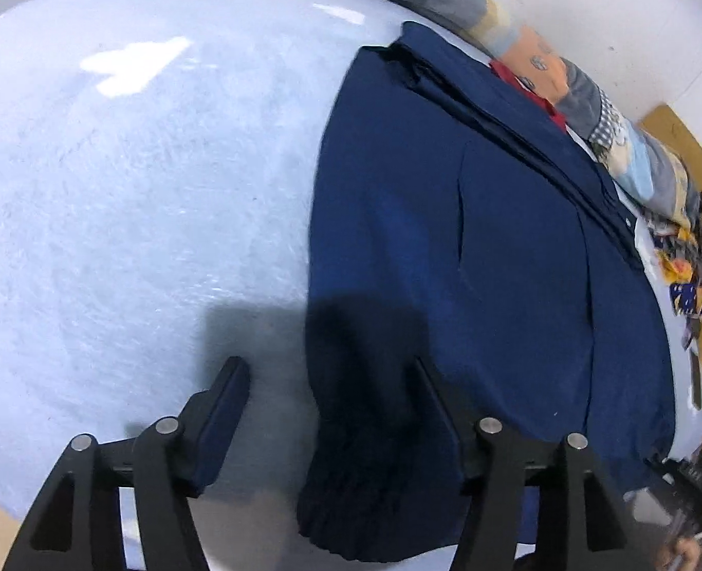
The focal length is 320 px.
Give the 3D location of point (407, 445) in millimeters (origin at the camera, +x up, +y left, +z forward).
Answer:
(-61, -22, 108)

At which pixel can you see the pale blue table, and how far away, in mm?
(115, 202), 109 mm

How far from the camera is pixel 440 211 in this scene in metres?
0.169

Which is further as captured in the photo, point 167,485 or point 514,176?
point 514,176

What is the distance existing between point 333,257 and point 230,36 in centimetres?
22.7

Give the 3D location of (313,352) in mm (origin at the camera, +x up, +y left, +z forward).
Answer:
(-26, 14, 119)

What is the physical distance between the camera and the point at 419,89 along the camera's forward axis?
21.9cm

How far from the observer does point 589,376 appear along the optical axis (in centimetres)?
18.1

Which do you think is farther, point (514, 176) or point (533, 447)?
point (514, 176)

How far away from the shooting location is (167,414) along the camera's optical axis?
0.294ft

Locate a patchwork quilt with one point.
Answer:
(603, 114)

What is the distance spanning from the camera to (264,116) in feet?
0.531

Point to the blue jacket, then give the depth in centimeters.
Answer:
(490,253), 17.4 centimeters

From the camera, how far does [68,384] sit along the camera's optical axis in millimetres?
76

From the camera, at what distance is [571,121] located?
0.514 m

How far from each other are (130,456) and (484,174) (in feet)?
0.812

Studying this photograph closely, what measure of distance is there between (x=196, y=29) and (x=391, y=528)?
14.33 inches

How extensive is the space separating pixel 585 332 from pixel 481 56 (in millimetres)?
555

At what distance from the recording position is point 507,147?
0.240m
